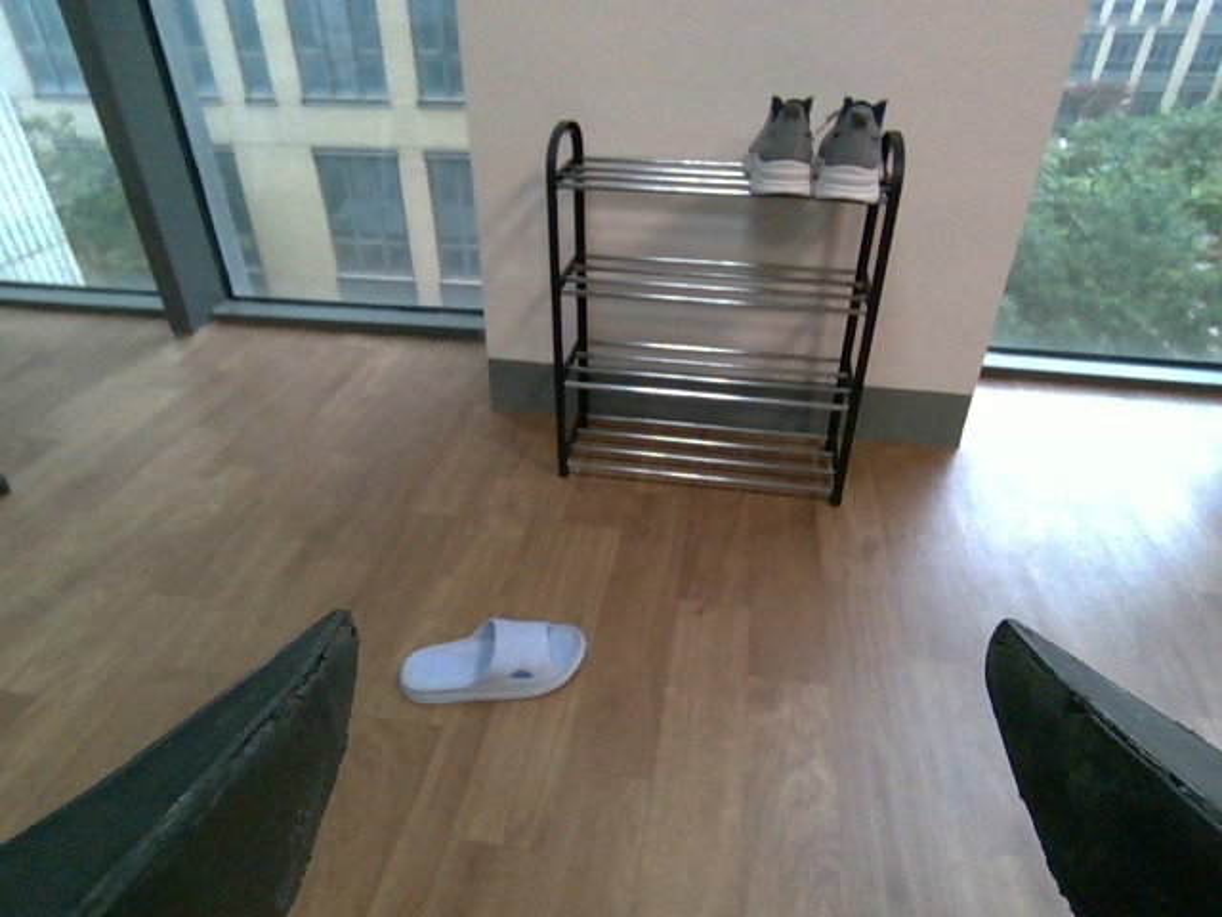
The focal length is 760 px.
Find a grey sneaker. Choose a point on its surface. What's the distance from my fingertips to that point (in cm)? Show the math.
Where the fingertips would meet: pixel (671, 638), depth: about 10.0 cm
Grey sneaker: pixel (778, 161), depth: about 103.3 cm
Ahead = object depth - fingertip depth = 103.3 - 10.0 = 93.3 cm
Right of the fingertips: about 21.9 cm
Down from the fingertips: about -44.0 cm
Total distance = sqrt(ahead^2 + right^2 + down^2) = sqrt(93.3^2 + 21.9^2 + (-44.0)^2) = 105.5 cm
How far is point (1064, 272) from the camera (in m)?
1.63
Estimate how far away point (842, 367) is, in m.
1.31
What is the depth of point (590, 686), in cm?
88.8
